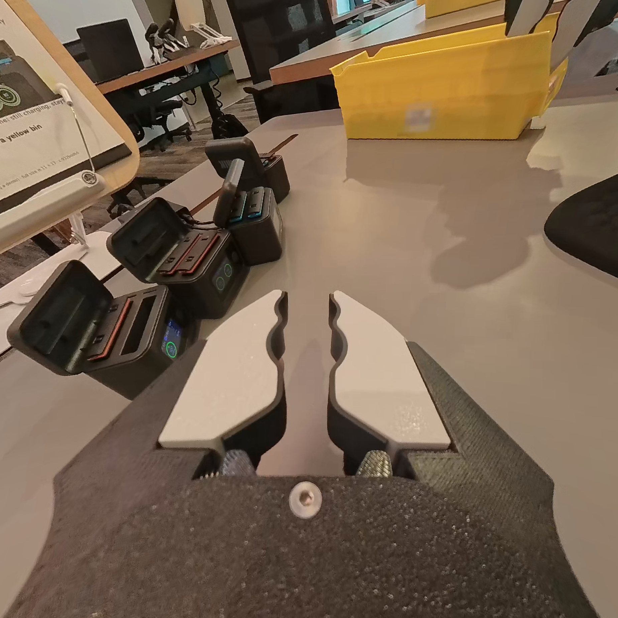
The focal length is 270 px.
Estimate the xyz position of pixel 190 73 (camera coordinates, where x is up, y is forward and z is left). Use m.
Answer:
(1.418, 1.669, 0.723)

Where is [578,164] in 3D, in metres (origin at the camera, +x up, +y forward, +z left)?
(0.155, 0.293, -0.289)

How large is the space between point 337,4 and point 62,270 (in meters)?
6.404

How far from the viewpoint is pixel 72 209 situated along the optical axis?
0.276 meters

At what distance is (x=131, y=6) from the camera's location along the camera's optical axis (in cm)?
365.2

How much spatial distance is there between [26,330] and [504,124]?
0.519 metres

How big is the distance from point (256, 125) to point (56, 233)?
264.7 centimetres

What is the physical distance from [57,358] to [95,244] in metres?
0.328

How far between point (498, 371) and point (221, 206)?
0.251 m

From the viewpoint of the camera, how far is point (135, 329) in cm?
19.6

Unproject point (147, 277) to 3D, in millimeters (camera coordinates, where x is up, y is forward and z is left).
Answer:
(26, 231, 138)

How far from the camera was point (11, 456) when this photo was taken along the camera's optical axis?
0.199 metres

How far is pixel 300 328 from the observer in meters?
0.223

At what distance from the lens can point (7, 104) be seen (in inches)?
9.84

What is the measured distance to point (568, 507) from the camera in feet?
0.389

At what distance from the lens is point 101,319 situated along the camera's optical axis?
0.211 m

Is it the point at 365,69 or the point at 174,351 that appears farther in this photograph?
the point at 365,69

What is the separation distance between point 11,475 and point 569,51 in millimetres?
641

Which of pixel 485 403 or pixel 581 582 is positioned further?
pixel 485 403

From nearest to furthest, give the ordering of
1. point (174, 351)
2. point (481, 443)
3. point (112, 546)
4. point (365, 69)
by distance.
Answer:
1. point (112, 546)
2. point (481, 443)
3. point (174, 351)
4. point (365, 69)

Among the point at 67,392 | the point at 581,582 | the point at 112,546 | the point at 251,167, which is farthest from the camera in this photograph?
the point at 251,167

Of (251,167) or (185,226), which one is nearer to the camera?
(185,226)

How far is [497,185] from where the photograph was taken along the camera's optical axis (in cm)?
29.9
